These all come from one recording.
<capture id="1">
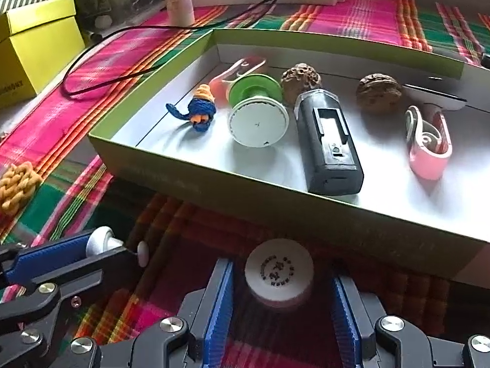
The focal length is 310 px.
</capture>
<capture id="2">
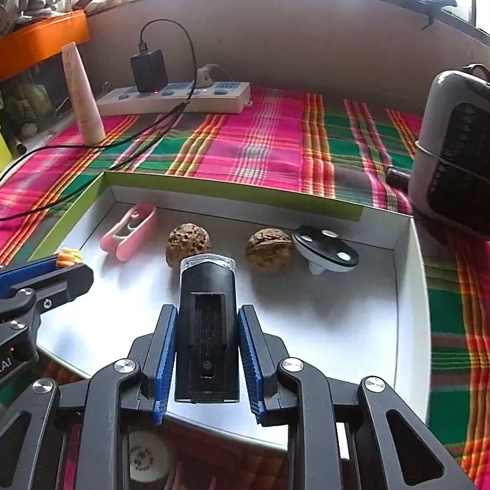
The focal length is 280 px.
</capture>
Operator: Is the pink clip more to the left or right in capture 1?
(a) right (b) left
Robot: a
